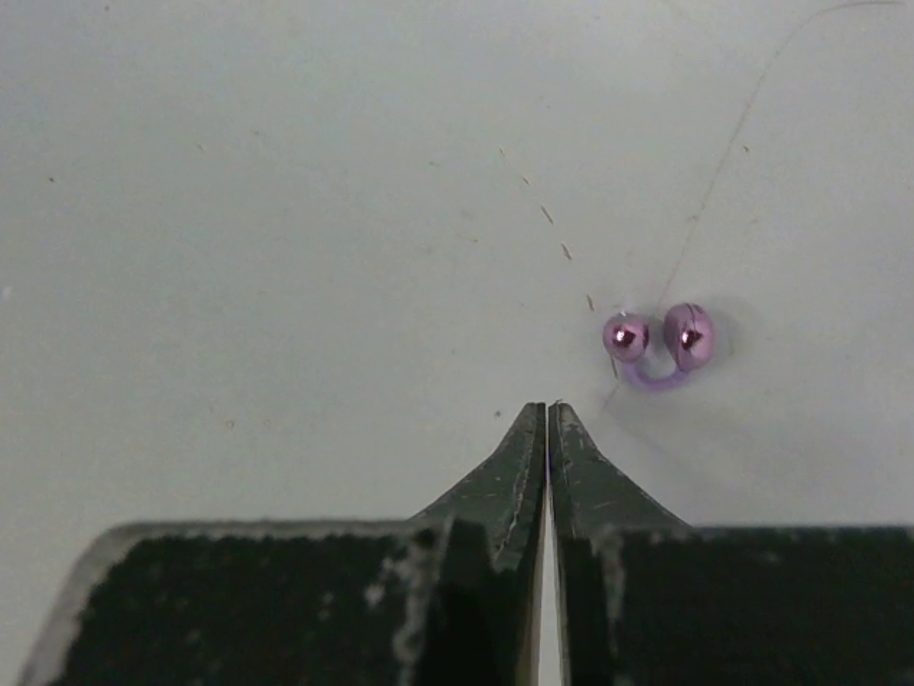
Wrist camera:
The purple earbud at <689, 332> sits 5.2 centimeters from the gripper's fingertips.
